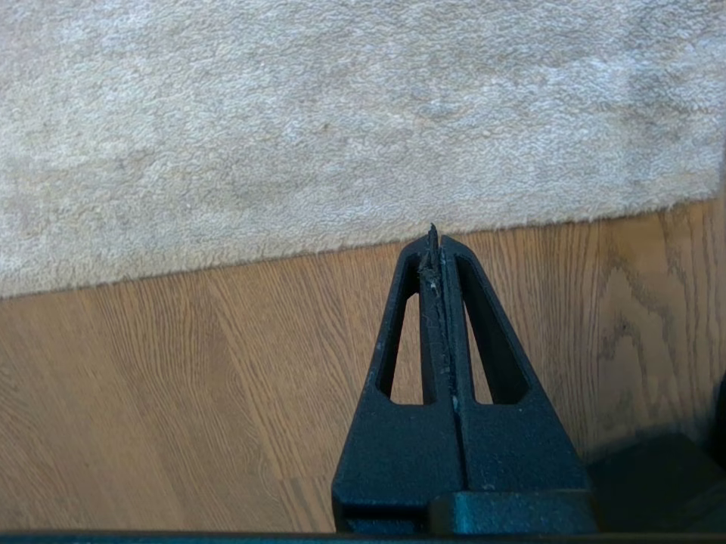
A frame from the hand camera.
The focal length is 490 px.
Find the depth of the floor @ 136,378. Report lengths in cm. Approx. 57.0 centimeters
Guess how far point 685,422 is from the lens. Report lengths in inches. Approx. 20.4 inches
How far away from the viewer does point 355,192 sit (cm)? Approx. 44.6 centimeters
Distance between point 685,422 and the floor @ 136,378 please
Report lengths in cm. Approx. 62.2 centimeters
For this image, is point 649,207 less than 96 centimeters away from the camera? Yes
